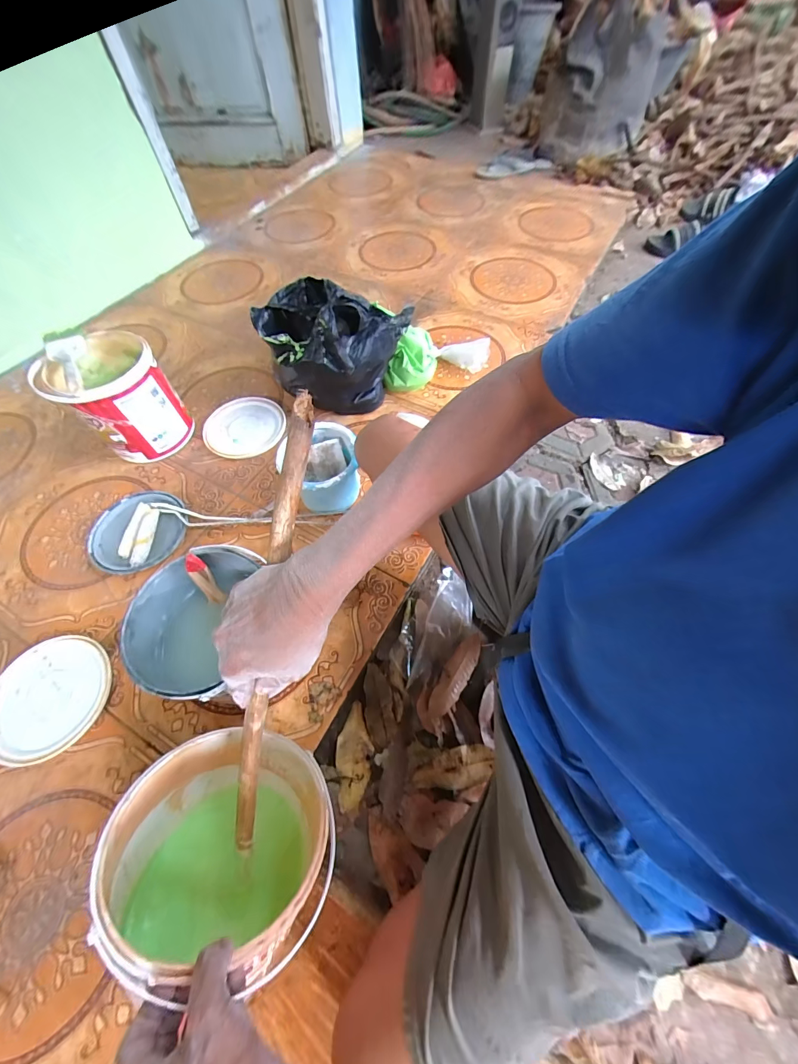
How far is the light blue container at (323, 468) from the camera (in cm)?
69.3
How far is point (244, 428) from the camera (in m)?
0.846
